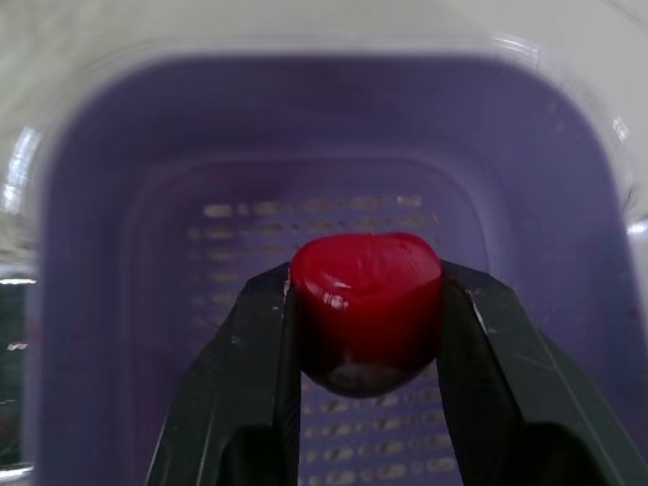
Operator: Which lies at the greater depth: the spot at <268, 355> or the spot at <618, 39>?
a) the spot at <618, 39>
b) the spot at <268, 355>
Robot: a
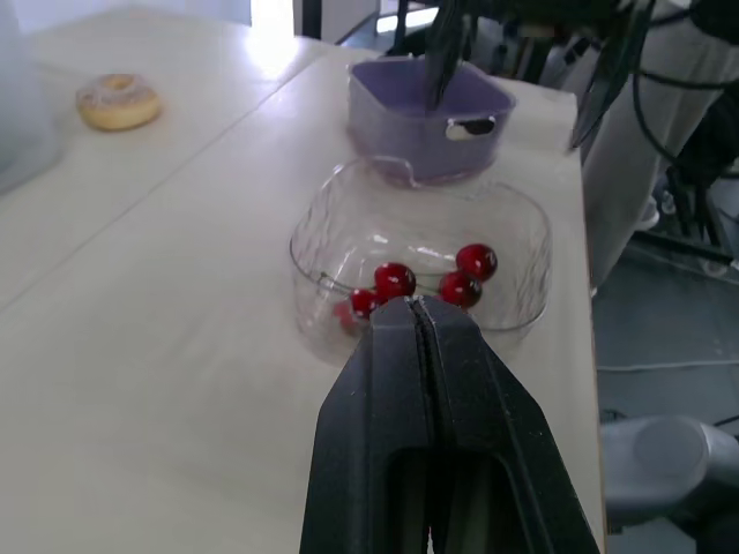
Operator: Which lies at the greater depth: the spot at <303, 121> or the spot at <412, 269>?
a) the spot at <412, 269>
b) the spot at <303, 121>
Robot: b
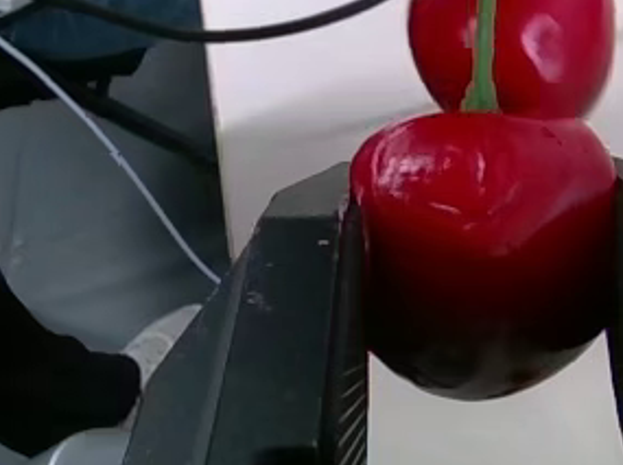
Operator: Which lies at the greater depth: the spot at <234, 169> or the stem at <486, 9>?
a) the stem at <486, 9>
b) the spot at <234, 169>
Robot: b
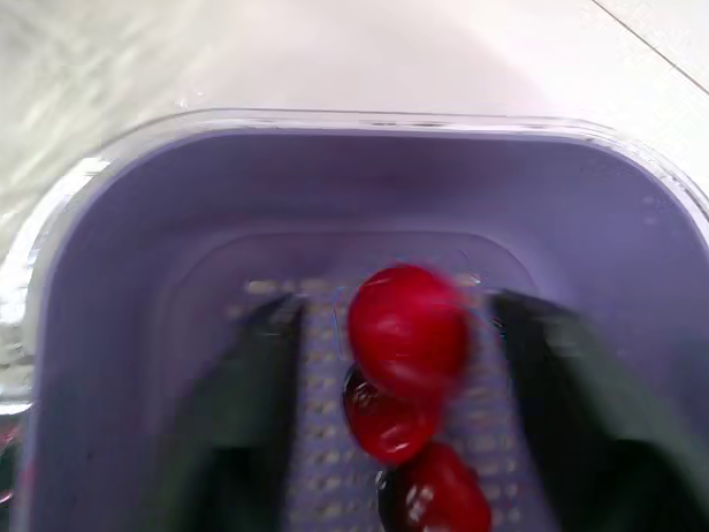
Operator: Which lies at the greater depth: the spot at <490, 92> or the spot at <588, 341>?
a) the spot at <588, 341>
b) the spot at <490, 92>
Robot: b
